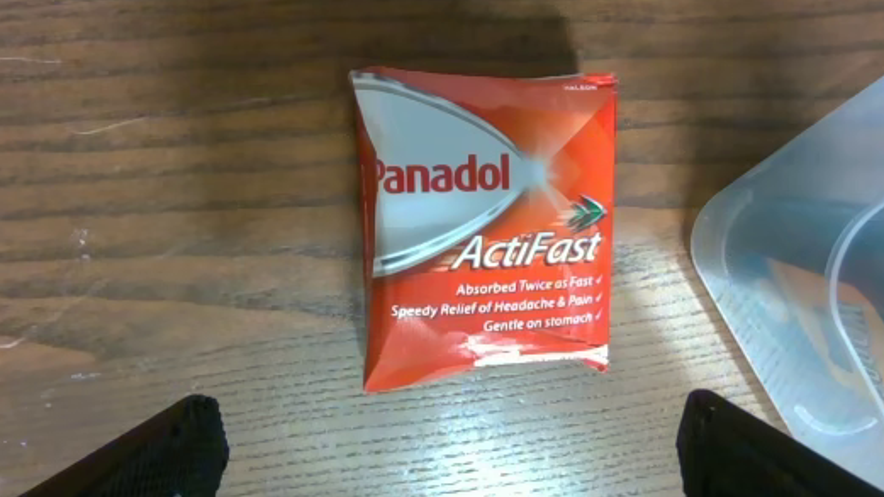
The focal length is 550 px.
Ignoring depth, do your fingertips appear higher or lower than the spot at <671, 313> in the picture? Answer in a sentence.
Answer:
In the picture, the fingertips appear lower than the spot at <671, 313>.
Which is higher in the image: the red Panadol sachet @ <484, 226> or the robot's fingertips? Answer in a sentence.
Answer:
In the image, the red Panadol sachet @ <484, 226> appears higher than the robot's fingertips.
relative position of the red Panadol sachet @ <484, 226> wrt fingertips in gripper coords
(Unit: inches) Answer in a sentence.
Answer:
The move is 0.5 inches to the right, 0.4 inches up and 2.1 inches forward.
